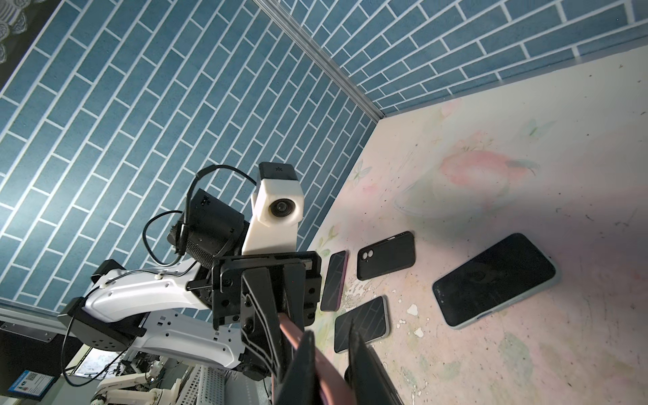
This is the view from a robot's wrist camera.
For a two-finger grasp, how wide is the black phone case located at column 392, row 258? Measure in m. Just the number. 0.074
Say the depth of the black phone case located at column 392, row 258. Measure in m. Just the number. 0.478
